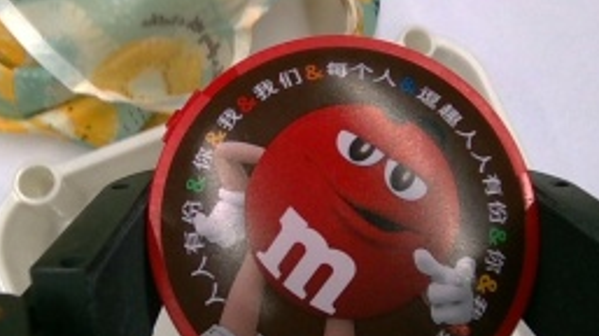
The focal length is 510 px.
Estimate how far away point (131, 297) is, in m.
0.08
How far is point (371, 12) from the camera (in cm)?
25.4
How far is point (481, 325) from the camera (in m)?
0.08
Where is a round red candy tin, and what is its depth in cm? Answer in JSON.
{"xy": [341, 208], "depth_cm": 8.3}
